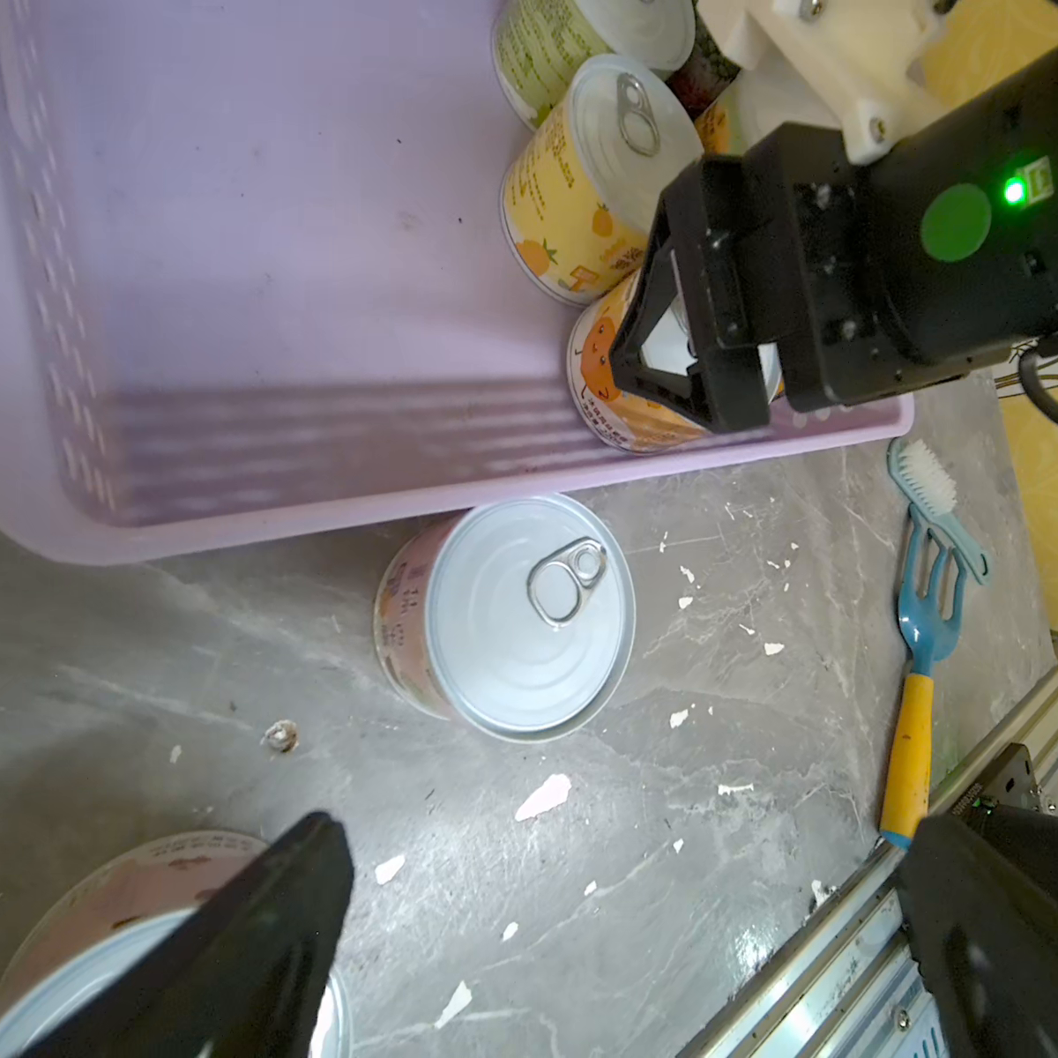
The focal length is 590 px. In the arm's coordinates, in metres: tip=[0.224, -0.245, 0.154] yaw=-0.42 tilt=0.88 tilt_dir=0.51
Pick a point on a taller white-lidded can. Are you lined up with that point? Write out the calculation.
Taller white-lidded can: at (505, 611)
Spot straight below the gripper: (375, 732)
Gap right in the picture ≈ 0.021 m
Gap up in the picture ≈ 0.039 m
Picture right, in the arm's axes = (cos(yaw), sin(yaw)) = (cos(-0.42), sin(-0.42)) = (0.913, -0.408)
Picture up, in the arm's axes = (-sin(yaw), cos(yaw)) = (0.408, 0.913)
Move = gap right · picture right + gap up · picture up = 0.021 · (0.913, -0.408) + 0.039 · (0.408, 0.913) = (0.035, 0.027) m
New position = tip + move = (0.224, -0.245) + (0.035, 0.027) = (0.259, -0.218) m
Distance to move = √(0.035² + 0.027²) = 0.044 m
Lined up (within 0.02 m)? 0.044 ≥ 0.02, so no
